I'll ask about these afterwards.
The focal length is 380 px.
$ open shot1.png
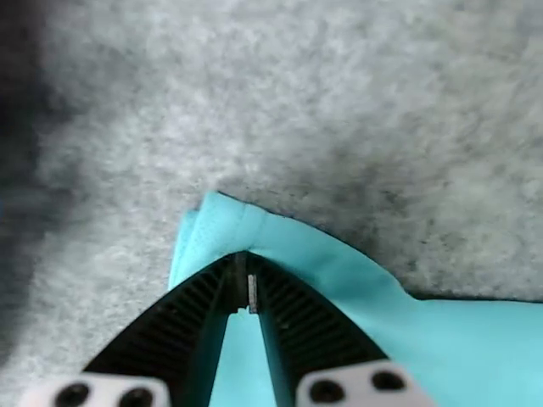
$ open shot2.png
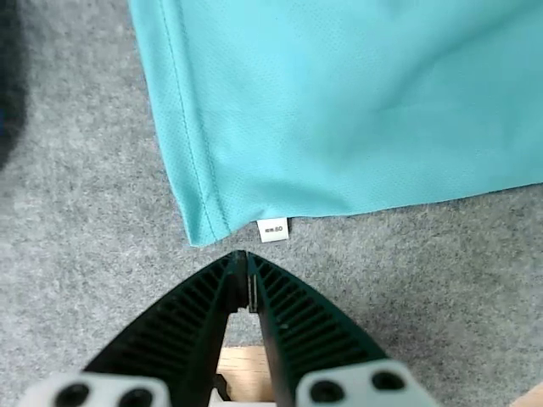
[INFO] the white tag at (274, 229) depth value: 193 millimetres
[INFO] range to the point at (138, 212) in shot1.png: 121 millimetres
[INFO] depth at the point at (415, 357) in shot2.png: 219 millimetres
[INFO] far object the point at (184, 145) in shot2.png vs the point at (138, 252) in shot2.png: the point at (138, 252) in shot2.png
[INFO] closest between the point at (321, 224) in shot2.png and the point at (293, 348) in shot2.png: the point at (293, 348) in shot2.png
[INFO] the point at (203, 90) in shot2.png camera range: 167 millimetres
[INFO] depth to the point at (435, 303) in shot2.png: 208 millimetres
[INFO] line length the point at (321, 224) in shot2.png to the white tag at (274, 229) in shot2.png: 24 millimetres
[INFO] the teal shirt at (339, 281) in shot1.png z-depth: 123 millimetres
